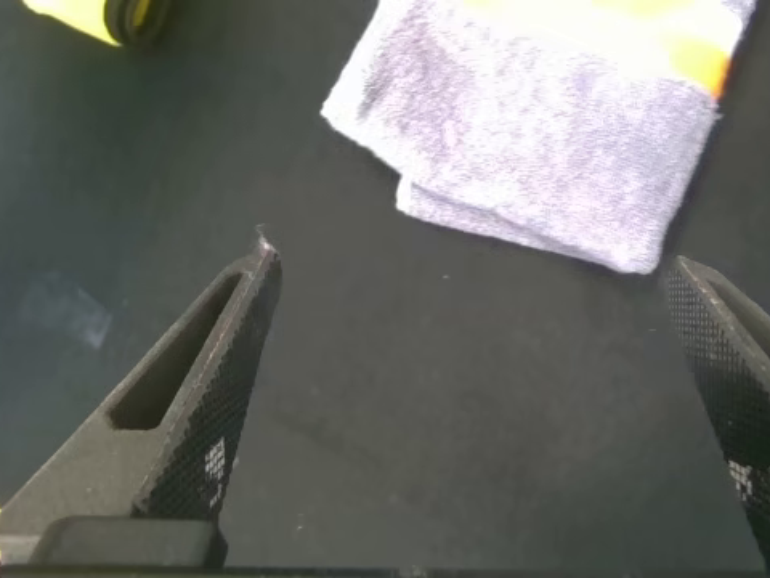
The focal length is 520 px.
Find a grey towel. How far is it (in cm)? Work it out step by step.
Pixel: (539, 134)
Opposite edges: (340, 77), (691, 175)
Apparent size = √((691 - 340)² + (175 - 77)²) = 364 px
Real size ≈ 17.0 cm
Distance = focal length · real size / apparent size = 520 · 17.0 / 364 = 24.3 cm
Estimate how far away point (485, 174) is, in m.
0.247
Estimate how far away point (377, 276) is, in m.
0.304
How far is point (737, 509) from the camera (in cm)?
28.4
